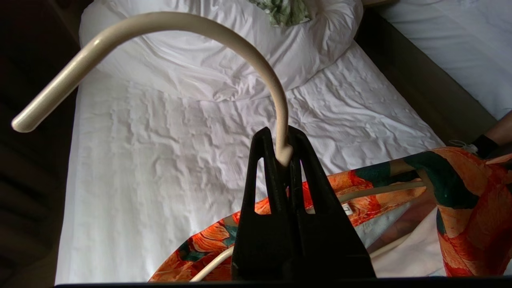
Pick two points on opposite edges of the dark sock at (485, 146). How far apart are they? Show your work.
Actual span ≈ 7.7 cm
Endpoints: (477, 138), (490, 152)
Span in the image = sqrt((490 - 477)^2 + (152 - 138)^2) = 19 px
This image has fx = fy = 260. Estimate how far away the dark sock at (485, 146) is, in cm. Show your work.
Depth = focal length * actual span / span in the image = 260 * 7.7 / 19 = 105.4 cm
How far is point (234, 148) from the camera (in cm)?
85.8
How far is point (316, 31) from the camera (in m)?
0.940
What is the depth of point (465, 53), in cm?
125.7
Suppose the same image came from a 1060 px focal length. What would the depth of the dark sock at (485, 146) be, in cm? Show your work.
Depth = focal length * actual span / span in the image = 1060 * 7.7 / 19 = 429.6 cm
